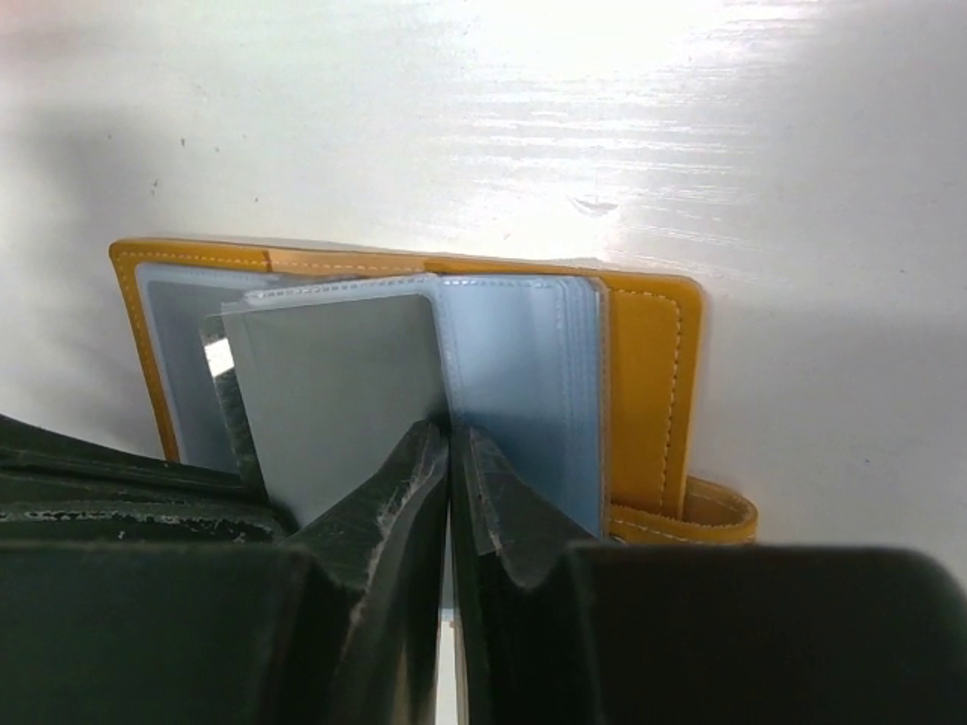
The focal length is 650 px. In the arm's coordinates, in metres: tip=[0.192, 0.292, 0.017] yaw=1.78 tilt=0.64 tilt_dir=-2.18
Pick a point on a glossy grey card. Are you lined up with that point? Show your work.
Glossy grey card: at (336, 363)
Going straight down, the gripper lands at: (450, 439)
Offset right in the image ≈ -0.027 m
Offset up in the image ≈ 0.015 m
Image right, in the arm's axes = (cos(yaw), sin(yaw)) = (cos(1.78), sin(1.78)) = (-0.208, 0.978)
Image up, in the arm's axes = (-sin(yaw), cos(yaw)) = (-0.978, -0.208)
Move = offset right × image right + offset up × image up = -0.027 × (-0.208, 0.978) + 0.015 × (-0.978, -0.208) = (-0.009, -0.030) m
New position = tip + move = (0.192, 0.292) + (-0.009, -0.030) = (0.183, 0.262) m
Length of the move = √((-0.009)² + (-0.030)²) = 0.031 m
Lined up (within 0.02 m)? 0.031 ≥ 0.02, so no
